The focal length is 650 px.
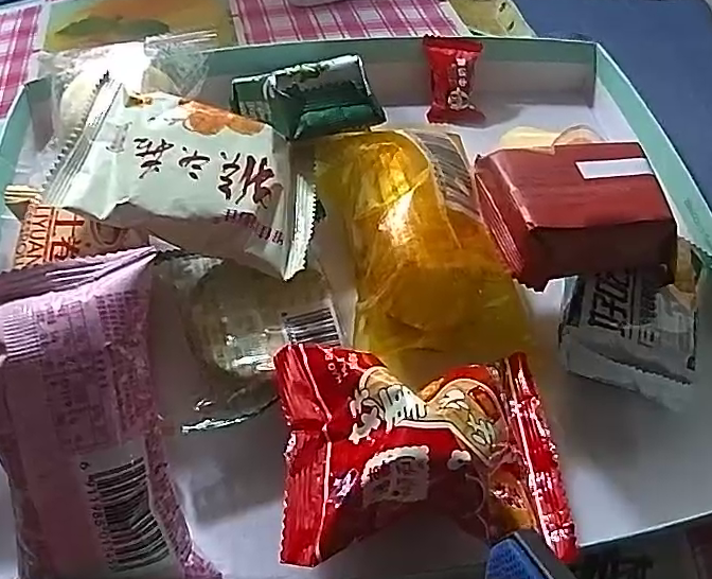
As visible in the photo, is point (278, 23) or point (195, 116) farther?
point (278, 23)

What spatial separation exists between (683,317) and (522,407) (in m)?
0.076

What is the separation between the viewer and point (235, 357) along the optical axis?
204mm

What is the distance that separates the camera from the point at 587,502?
206mm

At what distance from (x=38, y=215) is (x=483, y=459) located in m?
0.163

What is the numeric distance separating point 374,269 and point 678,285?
0.118 m

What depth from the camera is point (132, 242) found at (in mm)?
206

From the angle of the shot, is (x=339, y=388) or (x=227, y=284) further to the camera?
(x=227, y=284)

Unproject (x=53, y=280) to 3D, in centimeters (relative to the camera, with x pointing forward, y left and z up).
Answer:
(15.8, 7.9, 0.3)

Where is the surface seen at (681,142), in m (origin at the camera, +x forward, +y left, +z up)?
(0.321, -0.182, 0.081)

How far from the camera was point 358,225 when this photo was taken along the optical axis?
232 mm

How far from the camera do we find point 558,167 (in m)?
0.215

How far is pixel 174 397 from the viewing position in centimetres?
20.1

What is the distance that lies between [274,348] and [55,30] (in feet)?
0.908

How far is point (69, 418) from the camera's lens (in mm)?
146

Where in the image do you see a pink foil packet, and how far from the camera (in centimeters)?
(73, 431), 14.7 centimeters

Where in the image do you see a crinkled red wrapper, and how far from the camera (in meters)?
(412,441), 0.156 meters

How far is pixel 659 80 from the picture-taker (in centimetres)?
35.2

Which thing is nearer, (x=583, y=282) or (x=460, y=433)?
(x=460, y=433)
